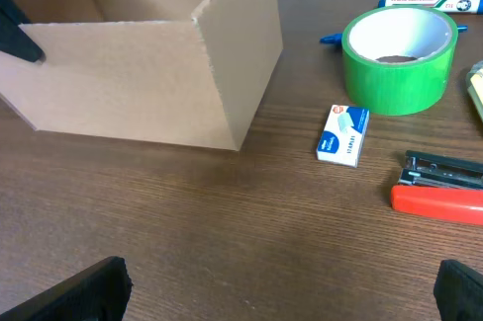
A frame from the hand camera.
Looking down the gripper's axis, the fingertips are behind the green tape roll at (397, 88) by 0.180 meters.
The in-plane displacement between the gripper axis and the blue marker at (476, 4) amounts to 0.196 meters to the right and 0.077 meters up.
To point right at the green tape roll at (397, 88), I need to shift 0.089 meters to the right and 0.014 meters up.
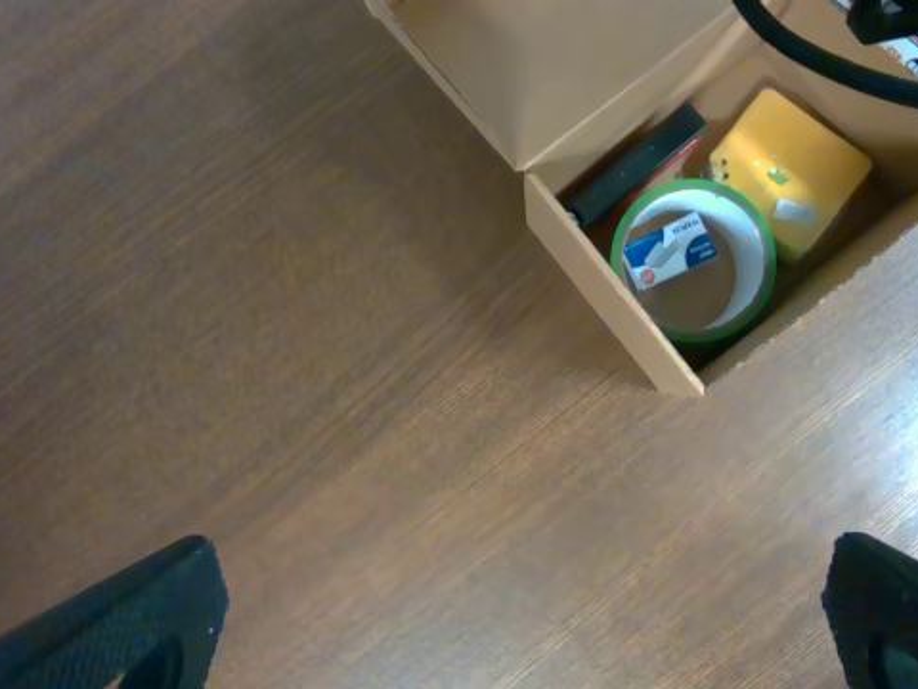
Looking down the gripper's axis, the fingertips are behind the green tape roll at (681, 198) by 0.273 meters.
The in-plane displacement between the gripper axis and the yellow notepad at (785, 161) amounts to 0.149 meters to the right and 0.009 meters up.
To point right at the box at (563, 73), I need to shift 0.014 meters to the right and 0.059 meters up.
